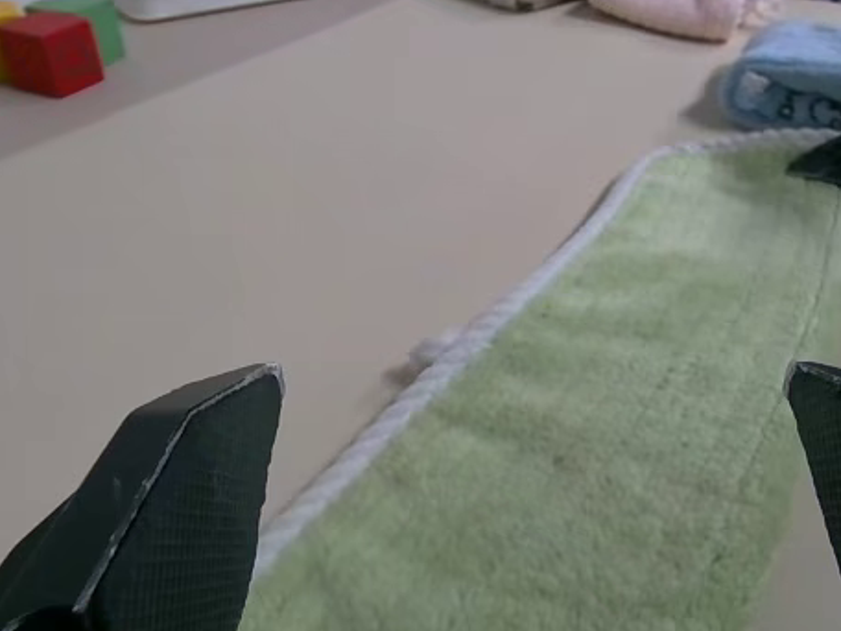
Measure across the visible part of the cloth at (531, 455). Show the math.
Physical size ≈ 12.4 cm
Endpoints: (385, 413), (781, 529)
Apparent size = sqrt((781 - 385)^2 + (529 - 413)^2) = 413 px
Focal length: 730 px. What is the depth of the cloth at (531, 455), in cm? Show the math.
Distance from the camera = focal length * physical size / apparent size = 730 * 12.4 / 413 = 21.9 cm
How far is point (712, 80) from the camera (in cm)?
52.8
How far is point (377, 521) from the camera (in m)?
0.204
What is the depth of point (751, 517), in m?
0.210
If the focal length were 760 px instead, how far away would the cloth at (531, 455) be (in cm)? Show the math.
Distance from the camera = focal length * physical size / apparent size = 760 * 12.4 / 413 = 22.8 cm
